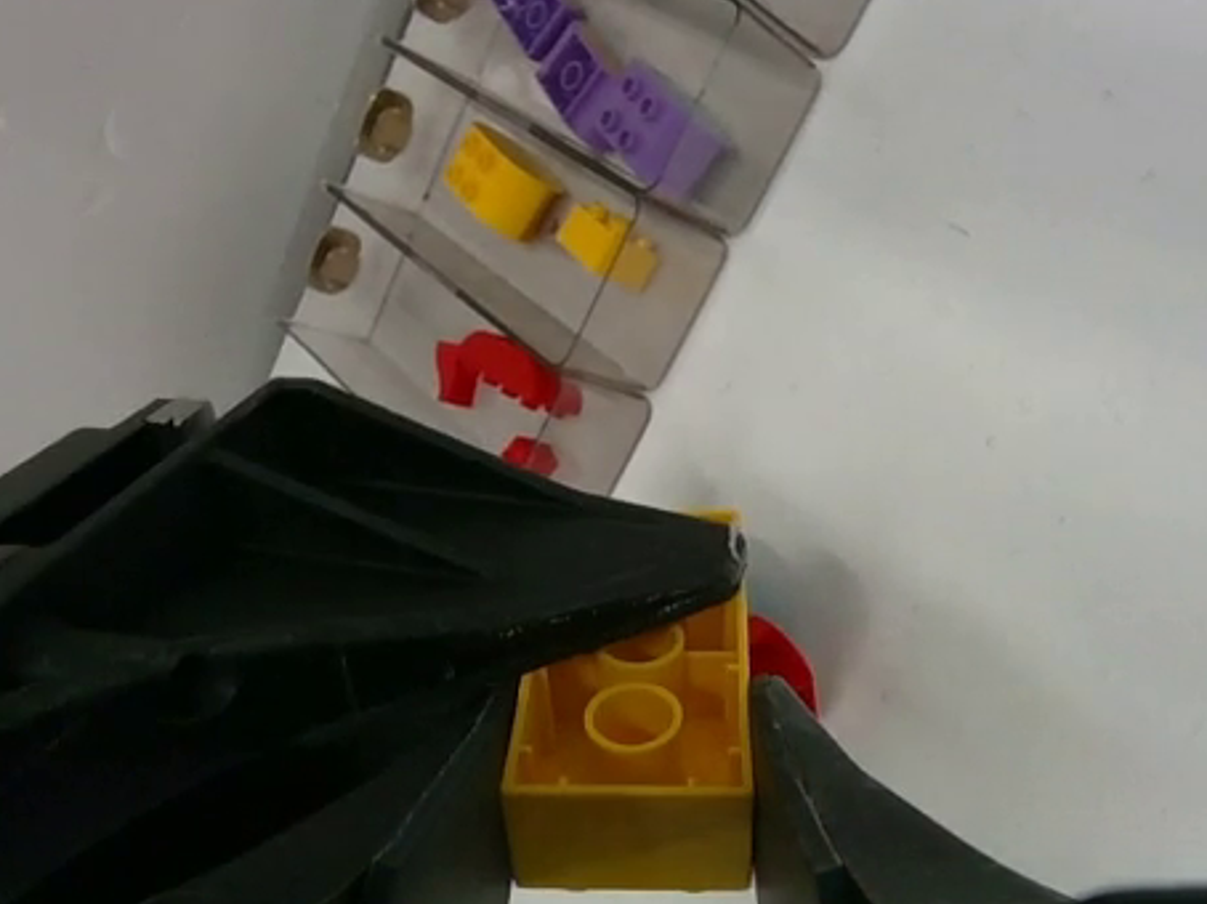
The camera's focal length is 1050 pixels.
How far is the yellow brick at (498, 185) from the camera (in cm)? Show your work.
Physical size ≈ 4.1 cm
Edge pixels: (478, 216), (522, 149)
Apparent size = √((522 - 478)² + (216 - 149)²) = 80 px
Depth = focal length × physical size / apparent size = 1050 × 4.1 / 80 = 53.8 cm
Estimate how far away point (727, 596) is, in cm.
15.4
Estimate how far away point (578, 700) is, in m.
0.147
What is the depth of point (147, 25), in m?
0.610
